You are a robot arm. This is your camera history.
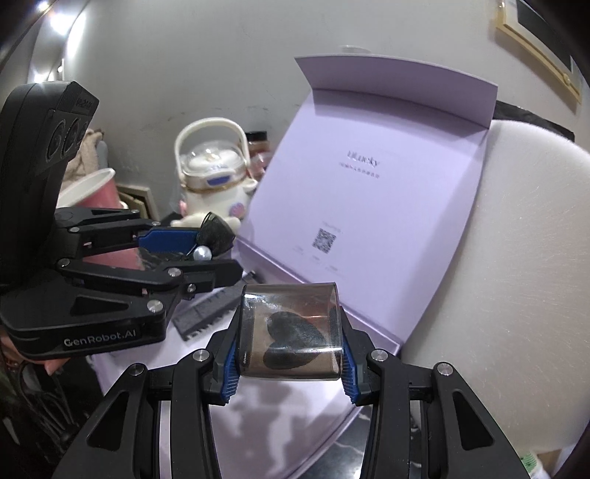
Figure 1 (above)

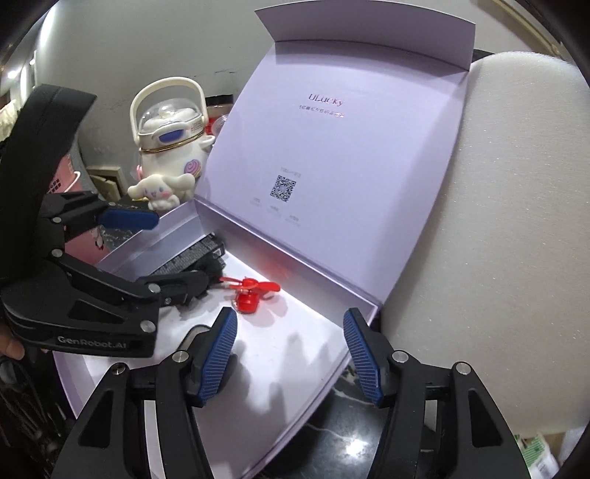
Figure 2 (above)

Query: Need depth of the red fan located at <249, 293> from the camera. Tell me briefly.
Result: Around 197 mm.
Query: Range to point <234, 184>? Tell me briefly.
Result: 208 mm, roughly.
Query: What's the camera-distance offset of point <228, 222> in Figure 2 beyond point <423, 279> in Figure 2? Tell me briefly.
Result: 73 mm, approximately.
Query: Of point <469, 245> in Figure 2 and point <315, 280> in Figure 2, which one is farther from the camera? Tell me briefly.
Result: Point <315, 280> in Figure 2, by depth.
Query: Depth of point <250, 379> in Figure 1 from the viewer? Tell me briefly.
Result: Estimated at 194 mm.
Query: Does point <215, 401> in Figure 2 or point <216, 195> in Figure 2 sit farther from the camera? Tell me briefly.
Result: I'd go with point <216, 195> in Figure 2.
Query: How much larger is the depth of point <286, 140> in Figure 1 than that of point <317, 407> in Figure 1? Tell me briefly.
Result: Just about 82 mm.
